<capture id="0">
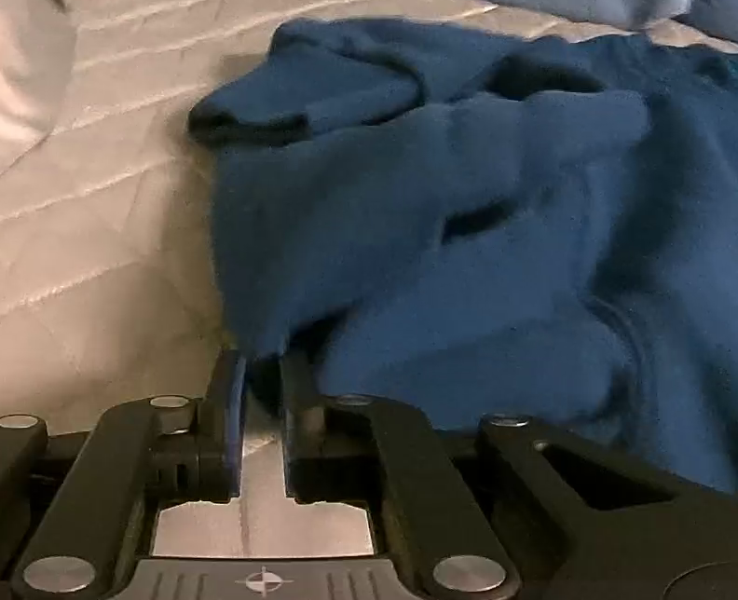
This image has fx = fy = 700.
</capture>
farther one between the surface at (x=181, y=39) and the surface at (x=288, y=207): surface at (x=181, y=39)
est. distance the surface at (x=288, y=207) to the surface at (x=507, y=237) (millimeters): 68
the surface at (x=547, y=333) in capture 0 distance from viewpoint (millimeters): 195
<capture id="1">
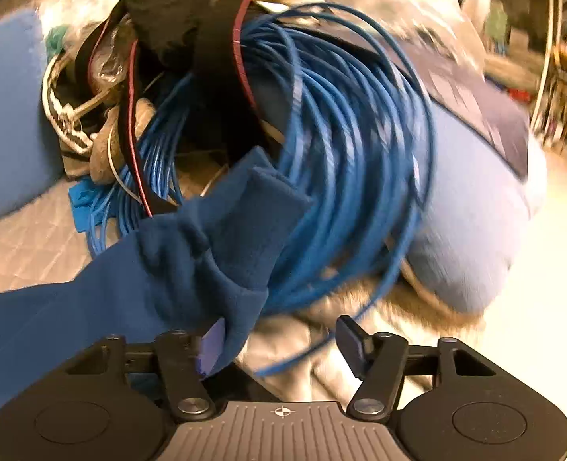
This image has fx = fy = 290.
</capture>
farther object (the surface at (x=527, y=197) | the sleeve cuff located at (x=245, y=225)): surface at (x=527, y=197)
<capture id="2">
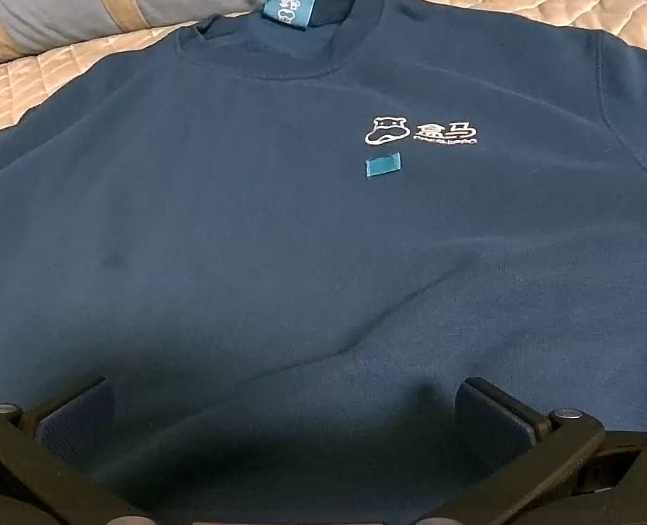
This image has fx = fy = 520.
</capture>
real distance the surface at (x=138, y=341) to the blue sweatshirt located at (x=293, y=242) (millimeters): 80
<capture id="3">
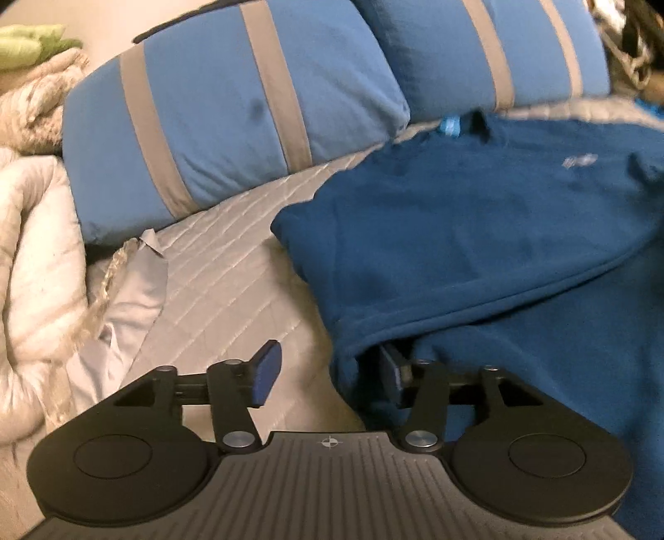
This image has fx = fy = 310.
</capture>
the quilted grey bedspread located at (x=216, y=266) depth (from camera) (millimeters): 329
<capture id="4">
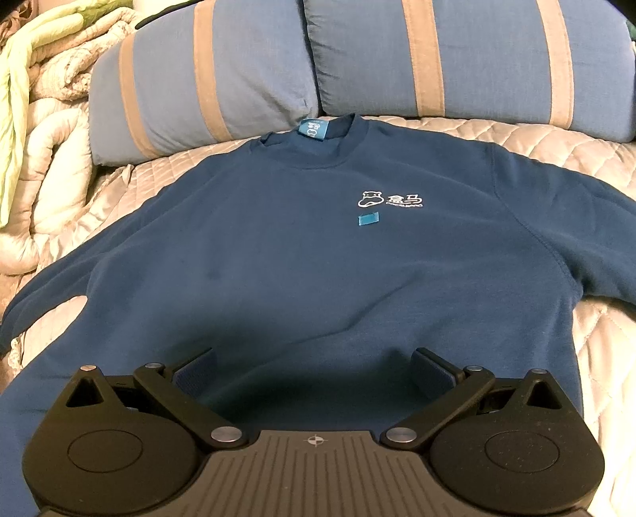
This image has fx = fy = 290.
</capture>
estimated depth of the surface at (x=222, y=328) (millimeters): 207
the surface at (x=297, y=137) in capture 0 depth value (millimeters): 248
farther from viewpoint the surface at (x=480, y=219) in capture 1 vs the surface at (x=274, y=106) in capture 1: surface at (x=274, y=106) in capture 1
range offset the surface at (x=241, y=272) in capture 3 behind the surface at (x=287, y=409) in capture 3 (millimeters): 131
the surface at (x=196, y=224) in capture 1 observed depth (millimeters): 164
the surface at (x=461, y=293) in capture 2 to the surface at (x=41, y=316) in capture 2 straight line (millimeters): 191
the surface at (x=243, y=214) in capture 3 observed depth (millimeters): 407
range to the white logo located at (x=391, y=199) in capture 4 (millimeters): 269
